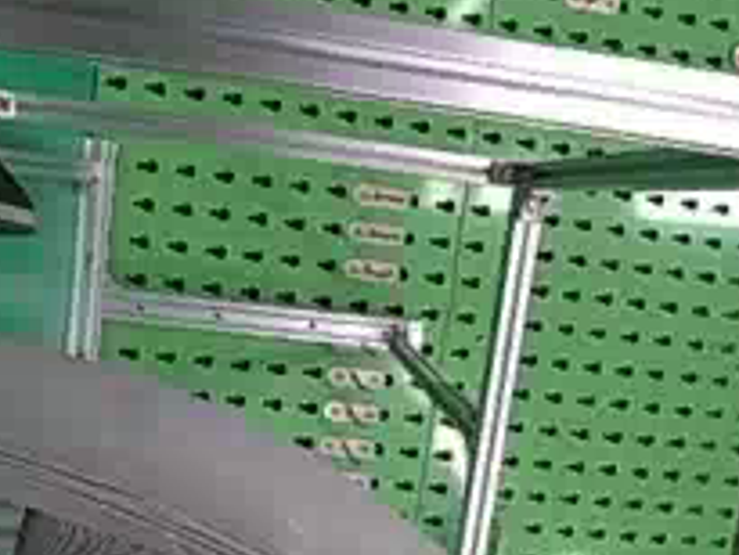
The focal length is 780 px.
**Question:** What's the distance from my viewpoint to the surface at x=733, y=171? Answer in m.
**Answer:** approx. 0.354 metres

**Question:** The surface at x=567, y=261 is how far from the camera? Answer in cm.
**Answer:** approx. 110.8 centimetres

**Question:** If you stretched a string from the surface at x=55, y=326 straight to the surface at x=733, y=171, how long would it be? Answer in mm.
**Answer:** approx. 803 millimetres

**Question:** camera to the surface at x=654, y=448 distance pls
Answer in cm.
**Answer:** approx. 115.8 centimetres

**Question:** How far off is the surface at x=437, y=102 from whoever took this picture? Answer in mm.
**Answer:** approx. 218 millimetres

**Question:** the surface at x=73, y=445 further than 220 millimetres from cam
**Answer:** no

